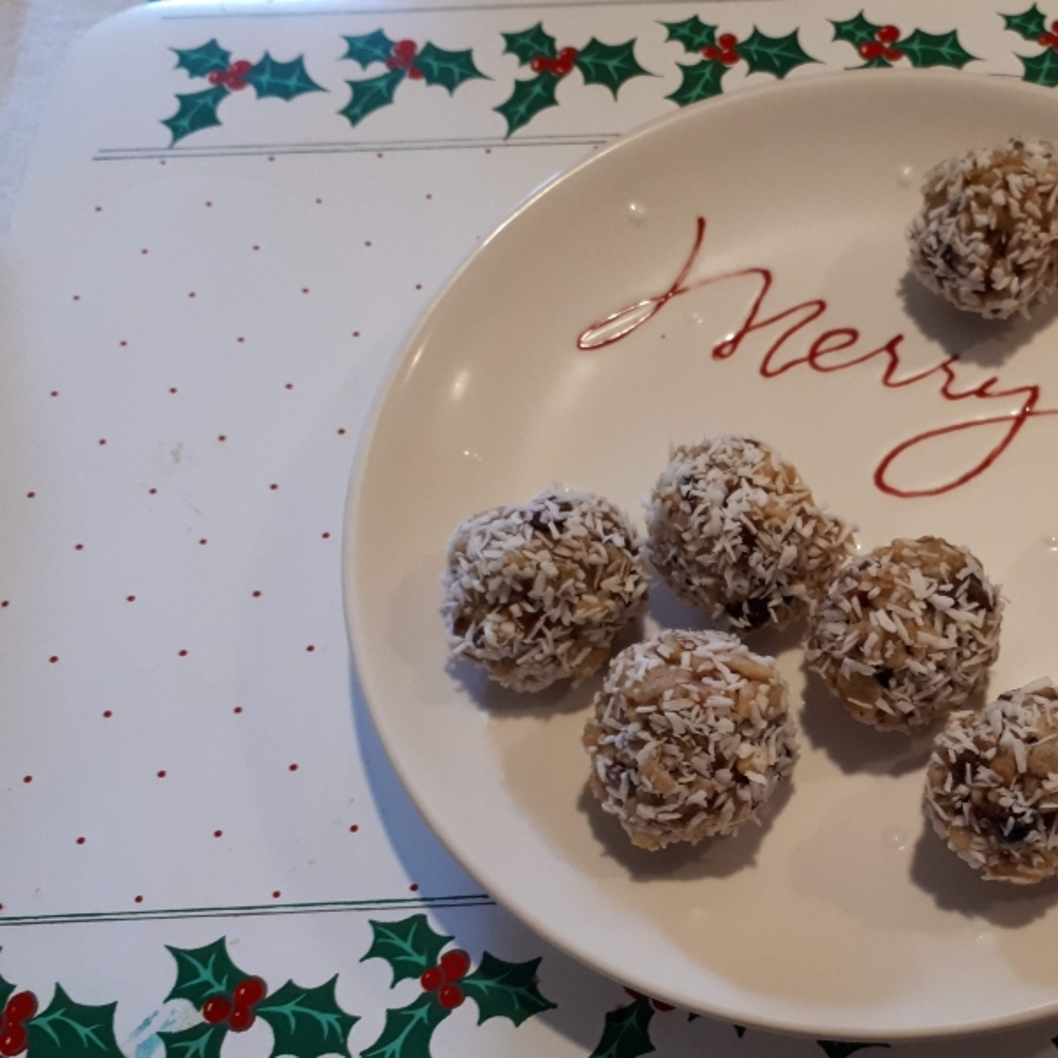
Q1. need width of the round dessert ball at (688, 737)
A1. 35 millimetres.

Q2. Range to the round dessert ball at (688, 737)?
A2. 237 millimetres.

